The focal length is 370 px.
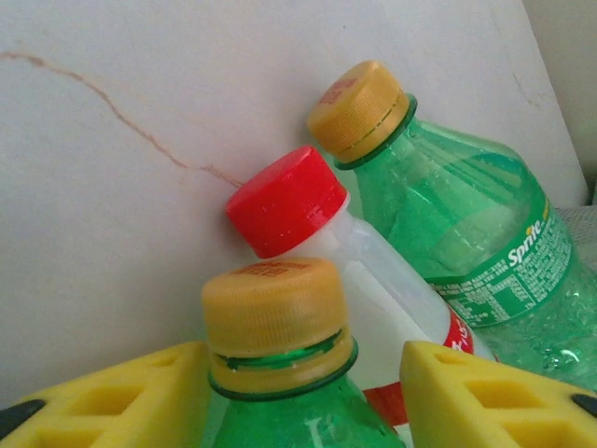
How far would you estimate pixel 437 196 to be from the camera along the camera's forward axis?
0.11 meters

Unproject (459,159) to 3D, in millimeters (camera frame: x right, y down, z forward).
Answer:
(49, -20, 112)

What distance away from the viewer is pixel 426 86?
0.596ft

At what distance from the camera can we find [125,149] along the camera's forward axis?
8.8 cm

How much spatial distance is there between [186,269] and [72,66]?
5.4 cm

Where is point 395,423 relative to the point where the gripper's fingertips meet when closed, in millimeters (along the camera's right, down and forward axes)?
(25, 19, 5)

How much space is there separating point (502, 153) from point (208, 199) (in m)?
0.09

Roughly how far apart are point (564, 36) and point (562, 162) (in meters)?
0.11

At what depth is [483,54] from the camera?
230mm

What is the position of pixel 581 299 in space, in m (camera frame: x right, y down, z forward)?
(0.100, 0.027, 0.128)

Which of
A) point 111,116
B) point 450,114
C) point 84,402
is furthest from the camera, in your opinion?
point 450,114

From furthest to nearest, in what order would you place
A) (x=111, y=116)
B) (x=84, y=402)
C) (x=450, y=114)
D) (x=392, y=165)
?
(x=450, y=114) > (x=392, y=165) > (x=111, y=116) > (x=84, y=402)

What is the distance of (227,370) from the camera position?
7.2cm

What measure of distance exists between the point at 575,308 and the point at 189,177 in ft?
0.44

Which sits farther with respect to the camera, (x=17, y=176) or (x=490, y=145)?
(x=490, y=145)

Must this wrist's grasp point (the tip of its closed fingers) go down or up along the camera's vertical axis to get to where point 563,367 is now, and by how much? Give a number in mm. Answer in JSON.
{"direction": "down", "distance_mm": 19}

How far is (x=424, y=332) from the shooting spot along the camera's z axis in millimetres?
96

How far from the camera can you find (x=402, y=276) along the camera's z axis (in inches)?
3.87

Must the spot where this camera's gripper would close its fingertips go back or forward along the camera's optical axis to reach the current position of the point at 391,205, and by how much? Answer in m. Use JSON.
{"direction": "forward", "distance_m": 0.020}

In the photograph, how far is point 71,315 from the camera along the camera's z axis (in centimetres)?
7.9

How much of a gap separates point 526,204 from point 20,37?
0.14 metres

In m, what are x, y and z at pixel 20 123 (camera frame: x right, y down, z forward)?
(-0.057, -0.021, 0.075)

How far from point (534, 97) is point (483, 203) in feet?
0.81

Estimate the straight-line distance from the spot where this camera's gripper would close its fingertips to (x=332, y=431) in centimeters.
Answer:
2.4

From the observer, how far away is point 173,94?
0.10 meters

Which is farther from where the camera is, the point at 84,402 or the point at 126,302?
the point at 126,302
